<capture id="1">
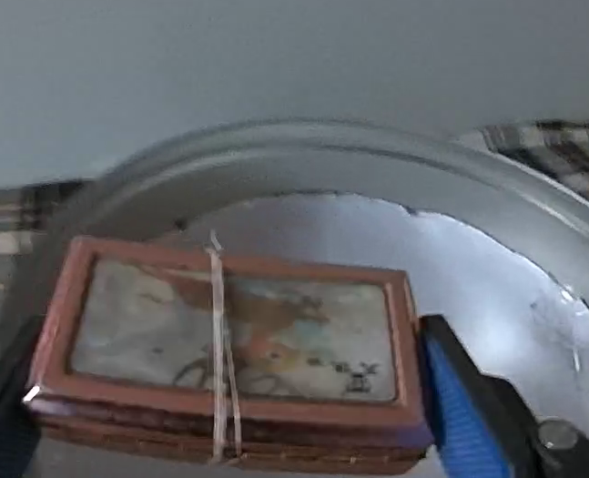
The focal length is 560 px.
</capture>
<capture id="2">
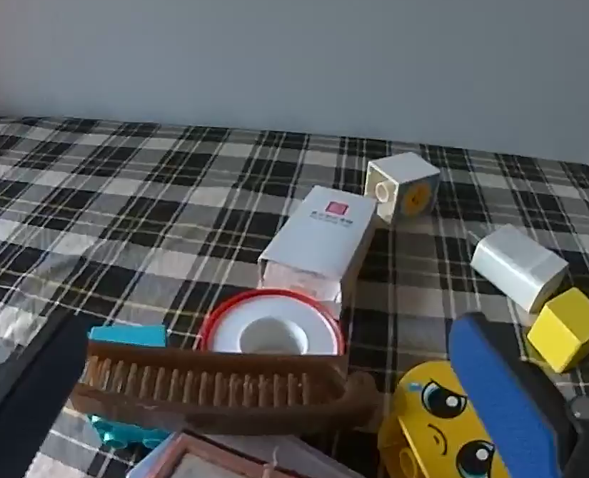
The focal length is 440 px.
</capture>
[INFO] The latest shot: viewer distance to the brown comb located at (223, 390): 132 mm.
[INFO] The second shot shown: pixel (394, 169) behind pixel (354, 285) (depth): 41 mm.
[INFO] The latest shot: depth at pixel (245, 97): 364 mm.
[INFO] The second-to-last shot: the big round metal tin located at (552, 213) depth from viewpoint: 264 mm.
